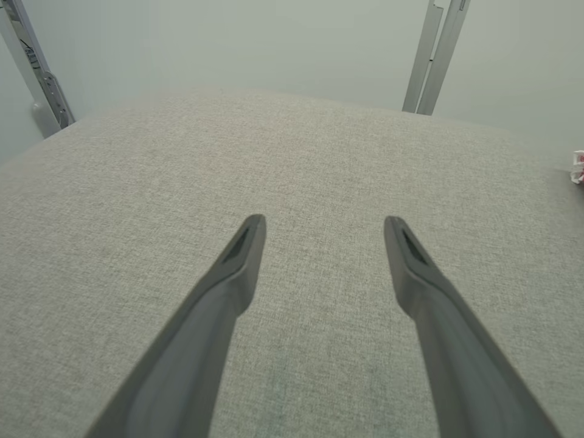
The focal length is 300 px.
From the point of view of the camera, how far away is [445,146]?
309 millimetres

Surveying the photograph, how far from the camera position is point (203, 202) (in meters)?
0.24

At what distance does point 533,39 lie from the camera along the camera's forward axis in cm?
53.2

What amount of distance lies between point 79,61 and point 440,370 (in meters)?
1.07

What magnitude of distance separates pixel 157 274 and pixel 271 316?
0.263ft

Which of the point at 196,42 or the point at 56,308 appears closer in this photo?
the point at 56,308

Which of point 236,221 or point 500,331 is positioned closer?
point 500,331

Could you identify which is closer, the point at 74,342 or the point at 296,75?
the point at 74,342

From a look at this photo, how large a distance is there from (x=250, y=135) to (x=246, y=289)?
0.849 ft

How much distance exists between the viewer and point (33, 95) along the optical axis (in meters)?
0.65

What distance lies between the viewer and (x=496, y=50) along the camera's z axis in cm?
56.3

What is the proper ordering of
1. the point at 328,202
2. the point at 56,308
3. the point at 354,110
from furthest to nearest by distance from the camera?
the point at 354,110 > the point at 328,202 > the point at 56,308

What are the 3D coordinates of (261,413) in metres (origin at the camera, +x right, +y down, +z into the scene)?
(-0.014, 0.094, 0.146)

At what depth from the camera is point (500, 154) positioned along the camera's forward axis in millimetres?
301

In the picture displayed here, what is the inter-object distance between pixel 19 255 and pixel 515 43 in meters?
0.82

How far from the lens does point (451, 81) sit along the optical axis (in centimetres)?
62.9

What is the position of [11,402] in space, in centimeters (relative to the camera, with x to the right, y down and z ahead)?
(-14.0, 9.2, 15.1)

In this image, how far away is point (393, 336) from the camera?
16.6 centimetres

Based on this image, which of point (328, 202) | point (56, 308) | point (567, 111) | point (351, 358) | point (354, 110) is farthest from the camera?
point (567, 111)

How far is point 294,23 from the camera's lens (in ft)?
2.08

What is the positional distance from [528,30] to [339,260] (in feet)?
2.22

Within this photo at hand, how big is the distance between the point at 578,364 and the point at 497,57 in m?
0.66

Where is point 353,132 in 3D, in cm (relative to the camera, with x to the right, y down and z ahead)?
(7.0, -9.7, 32.7)
